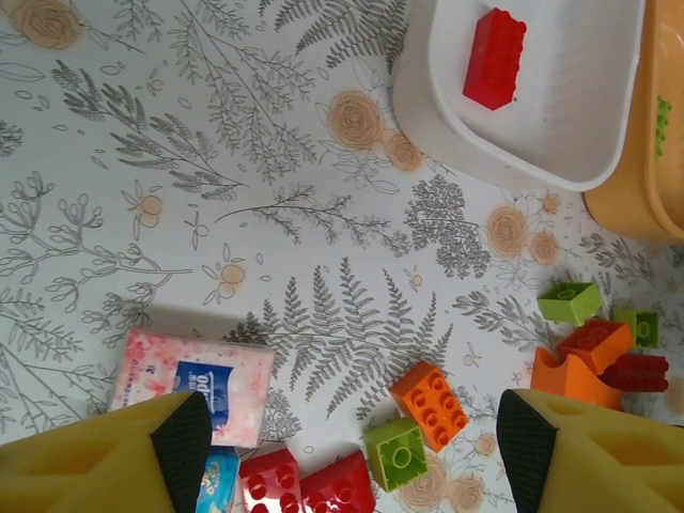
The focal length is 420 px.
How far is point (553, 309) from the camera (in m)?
0.325
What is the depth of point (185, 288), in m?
0.232
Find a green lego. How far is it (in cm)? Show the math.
Pixel: (395, 442)
Opposite edges: (370, 462), (423, 446)
Apparent size = √((423 − 370)² + (462 − 446)²) = 55 px
Real size ≈ 3.6 cm
Depth = focal length × real size / apparent size = 420 × 3.6 / 55 = 27.5 cm
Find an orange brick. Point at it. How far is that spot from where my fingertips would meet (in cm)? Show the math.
Where the fingertips would meet: pixel (353, 409), depth ≈ 9.4 cm
Orange brick: pixel (423, 394), depth ≈ 26.3 cm
Forward = object depth − fingertip depth = 26.3 − 9.4 = 16.9 cm
Right of the fingertips ≈ 4.8 cm
Down from the fingertips ≈ 5.3 cm
Total distance = √(forward² + right² + down²) = √(16.9² + 4.8² + 5.3²) = 18.4 cm
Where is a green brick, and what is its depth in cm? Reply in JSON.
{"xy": [642, 323], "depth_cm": 35.4}
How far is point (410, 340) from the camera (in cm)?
28.8
